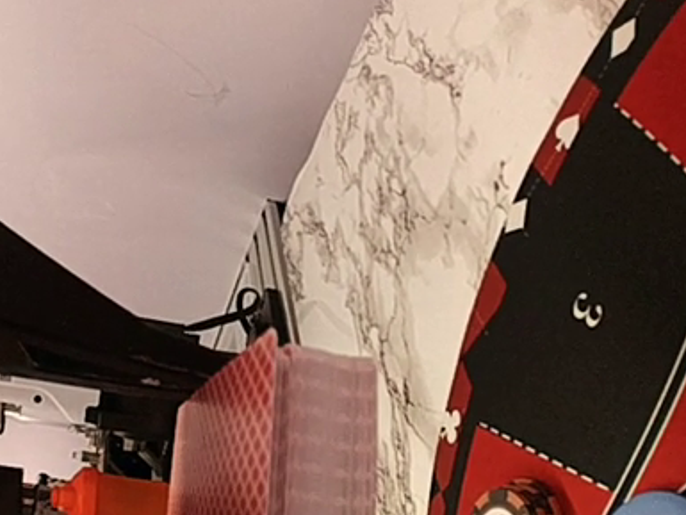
I want to know how far the point at <565, 41> is from the camera. I need it in millimeters. 235 mm
I want to know how far the point at <515, 408> is from the camera. I need it in millimeters. 223 mm
I want to know how far the point at <291, 296> is from the camera. I need it in millimeters. 505 mm
